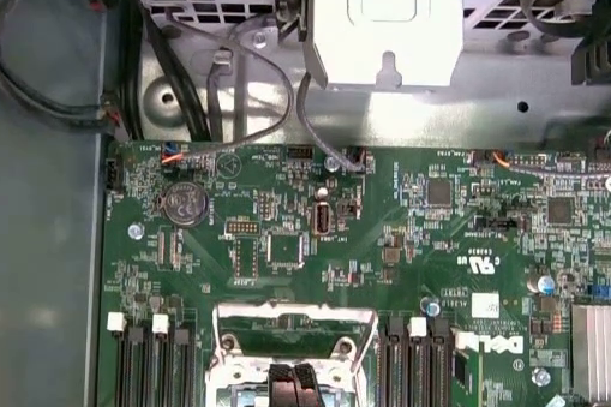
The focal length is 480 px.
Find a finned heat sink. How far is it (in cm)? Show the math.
Position in the image: (606, 349)
Edge pixels: (606, 305), (606, 401)
Apparent size = 401 - 305 = 96 px
Physical size ~ 4.4 cm
Depth = focal length * physical size / apparent size = 480 * 4.4 / 96 = 22.0 cm
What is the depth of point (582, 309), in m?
0.216
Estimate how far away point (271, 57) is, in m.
0.249
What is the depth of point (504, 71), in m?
0.246
